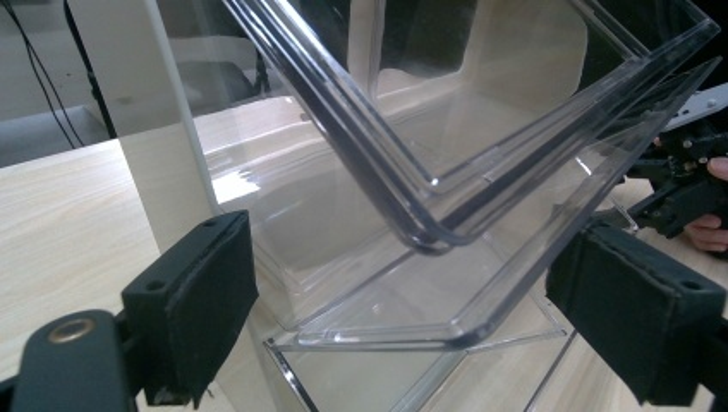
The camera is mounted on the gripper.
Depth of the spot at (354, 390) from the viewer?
23.6 cm
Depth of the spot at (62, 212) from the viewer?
33.3 cm
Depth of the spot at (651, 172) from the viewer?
36.4 cm
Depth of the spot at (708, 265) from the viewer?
36.4 cm
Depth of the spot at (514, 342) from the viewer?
26.7 cm
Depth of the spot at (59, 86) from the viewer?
128.9 cm
